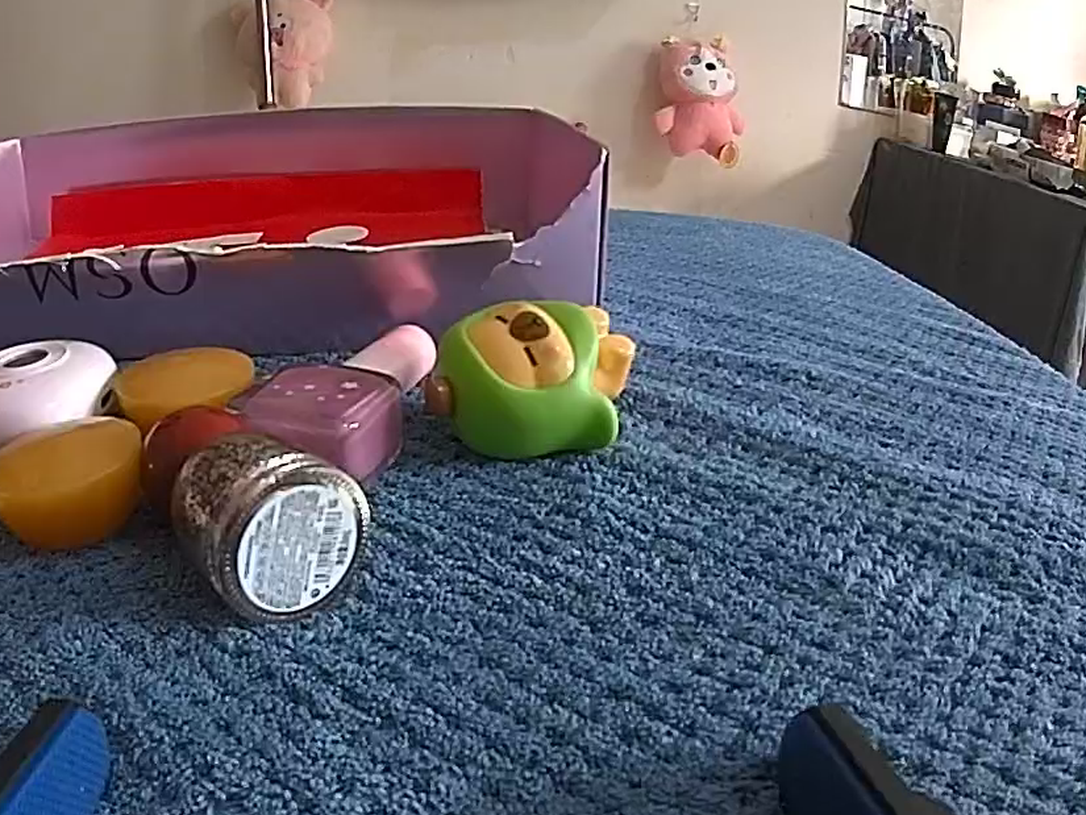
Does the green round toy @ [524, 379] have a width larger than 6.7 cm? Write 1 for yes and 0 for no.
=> 0
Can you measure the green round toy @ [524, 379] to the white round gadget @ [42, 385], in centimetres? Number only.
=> 12.0
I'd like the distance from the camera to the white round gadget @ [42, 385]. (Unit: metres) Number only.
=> 0.187
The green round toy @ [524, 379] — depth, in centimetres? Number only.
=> 18.4
